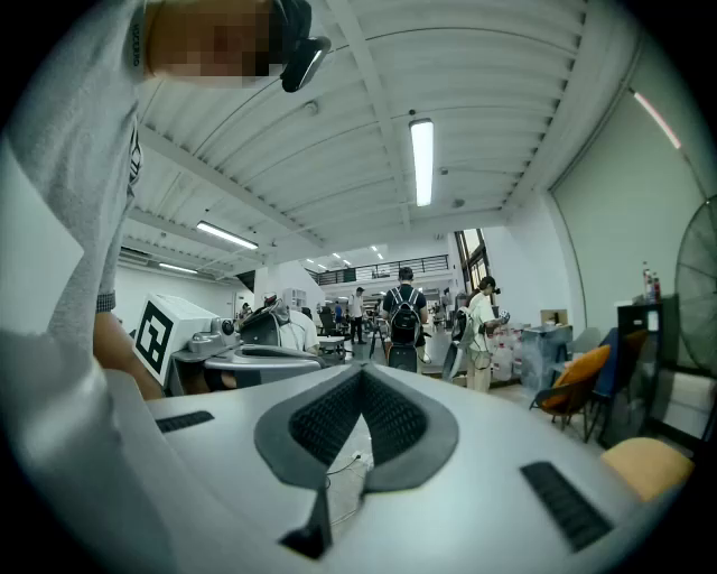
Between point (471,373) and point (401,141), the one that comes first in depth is point (401,141).
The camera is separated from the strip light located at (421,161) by 127 cm.
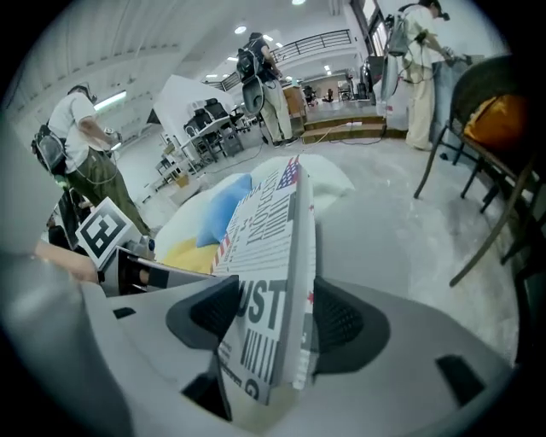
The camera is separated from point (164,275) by 10 cm.
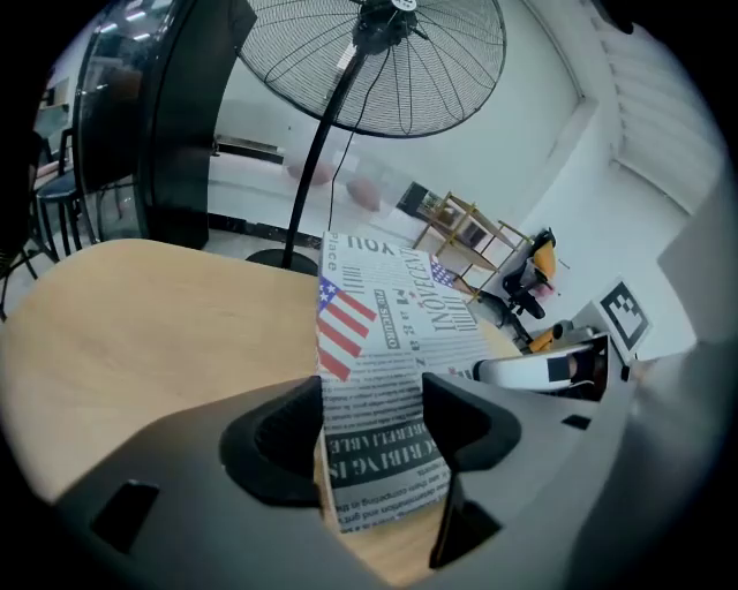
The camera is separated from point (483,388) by 6 cm.
